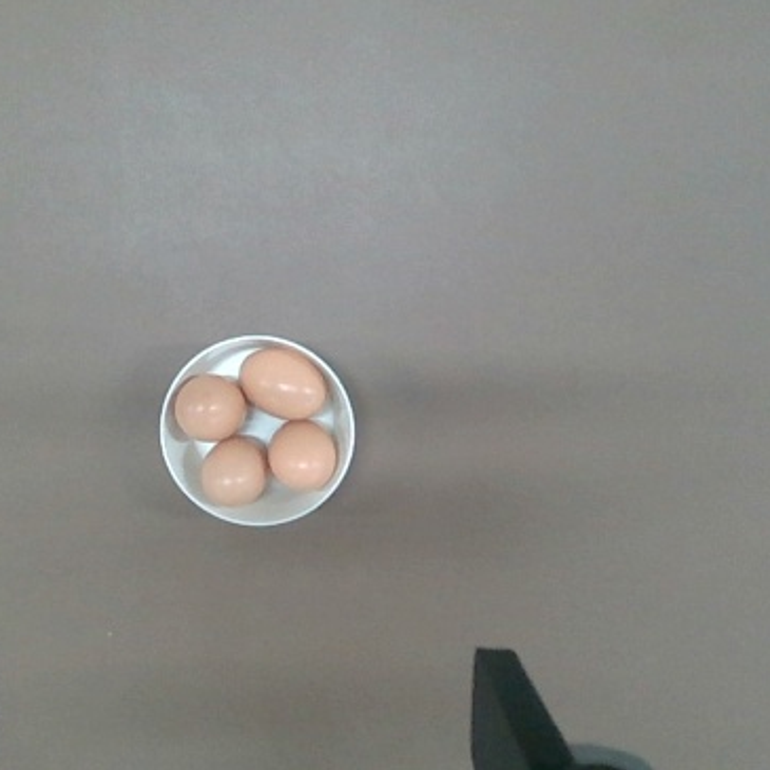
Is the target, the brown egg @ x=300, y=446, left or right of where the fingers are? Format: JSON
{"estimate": "right"}
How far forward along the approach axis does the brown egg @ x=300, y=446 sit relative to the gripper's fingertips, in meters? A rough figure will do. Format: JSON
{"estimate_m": 0.34}
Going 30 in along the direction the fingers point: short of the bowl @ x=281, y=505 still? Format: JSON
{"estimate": false}
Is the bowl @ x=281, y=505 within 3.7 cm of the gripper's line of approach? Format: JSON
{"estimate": false}
